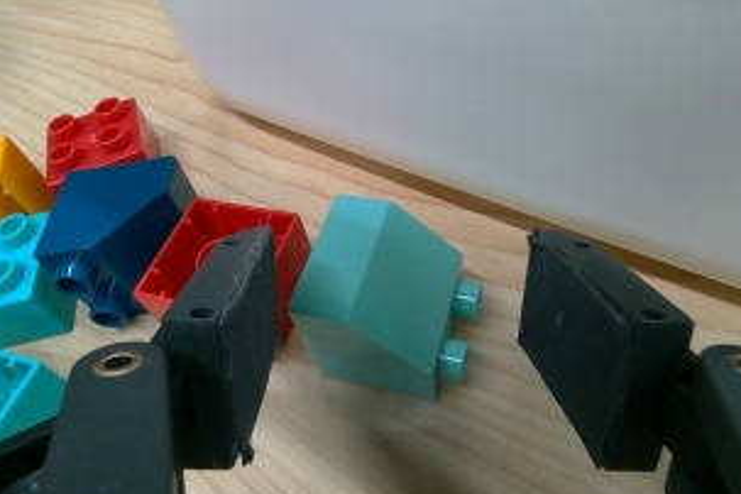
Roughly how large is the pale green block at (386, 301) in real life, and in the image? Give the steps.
Physical size ≈ 4.0 cm
Opposite edges: (367, 385), (408, 214)
Apparent size = √((408 − 367)² + (385 − 214)²) = 176 px
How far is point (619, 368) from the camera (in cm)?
7.2
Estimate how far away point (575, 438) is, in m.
0.111
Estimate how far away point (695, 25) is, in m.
0.078
